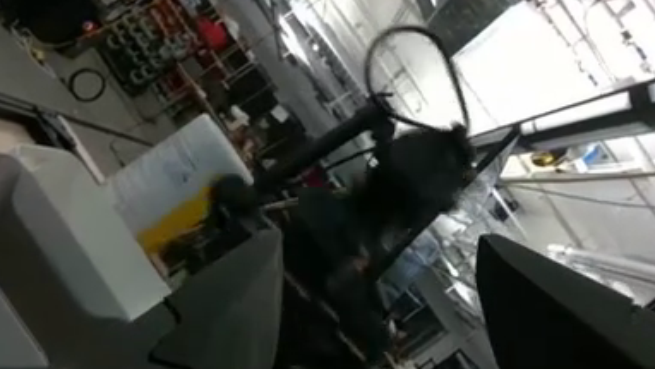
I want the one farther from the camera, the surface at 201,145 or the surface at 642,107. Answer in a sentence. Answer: Between the surface at 201,145 and the surface at 642,107, the more distant from the lens is the surface at 642,107.
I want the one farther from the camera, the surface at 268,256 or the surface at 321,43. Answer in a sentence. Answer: Between the surface at 268,256 and the surface at 321,43, the more distant from the lens is the surface at 321,43.
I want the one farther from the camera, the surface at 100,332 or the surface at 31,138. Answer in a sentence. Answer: Between the surface at 100,332 and the surface at 31,138, the more distant from the lens is the surface at 31,138.
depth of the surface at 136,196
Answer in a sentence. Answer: In this image, the depth of the surface at 136,196 is roughly 24.7 inches.
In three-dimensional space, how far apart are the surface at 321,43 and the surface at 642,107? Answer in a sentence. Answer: The actual distance between the surface at 321,43 and the surface at 642,107 is close to 117.6 inches.
